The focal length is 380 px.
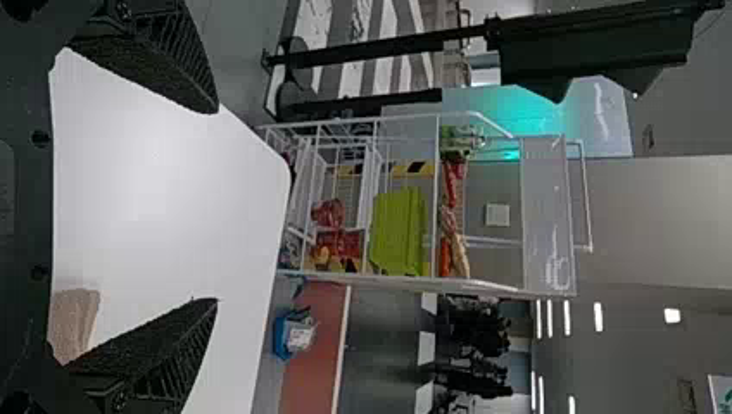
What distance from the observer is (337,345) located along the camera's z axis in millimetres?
2950

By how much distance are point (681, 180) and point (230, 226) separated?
7.473ft

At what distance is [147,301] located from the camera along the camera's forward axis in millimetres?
369

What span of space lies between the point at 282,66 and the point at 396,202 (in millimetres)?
1133

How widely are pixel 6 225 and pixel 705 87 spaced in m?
4.048

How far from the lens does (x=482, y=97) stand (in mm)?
2491

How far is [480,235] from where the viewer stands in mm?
2103

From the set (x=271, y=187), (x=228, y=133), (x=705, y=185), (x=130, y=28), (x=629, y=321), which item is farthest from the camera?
(x=629, y=321)

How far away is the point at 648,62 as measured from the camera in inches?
60.70

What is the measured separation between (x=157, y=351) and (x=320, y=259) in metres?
1.507

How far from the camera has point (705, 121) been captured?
289.1 centimetres

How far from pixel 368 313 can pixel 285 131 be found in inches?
89.40

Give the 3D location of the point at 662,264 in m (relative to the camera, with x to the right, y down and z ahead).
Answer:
(1.423, 0.286, 1.779)

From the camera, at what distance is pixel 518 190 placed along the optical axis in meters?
2.127

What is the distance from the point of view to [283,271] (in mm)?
1586

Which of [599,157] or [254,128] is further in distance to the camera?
[599,157]

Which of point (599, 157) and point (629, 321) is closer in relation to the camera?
point (599, 157)

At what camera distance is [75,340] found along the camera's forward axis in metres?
0.304

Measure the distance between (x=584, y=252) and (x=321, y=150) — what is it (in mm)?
1609

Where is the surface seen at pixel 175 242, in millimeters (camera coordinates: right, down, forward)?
(-207, 40, 402)

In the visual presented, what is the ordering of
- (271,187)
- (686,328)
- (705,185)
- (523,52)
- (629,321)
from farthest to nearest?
(629,321)
(686,328)
(705,185)
(523,52)
(271,187)

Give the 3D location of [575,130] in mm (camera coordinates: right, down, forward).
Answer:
(1237, -445, 2193)

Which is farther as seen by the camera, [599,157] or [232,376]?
[599,157]
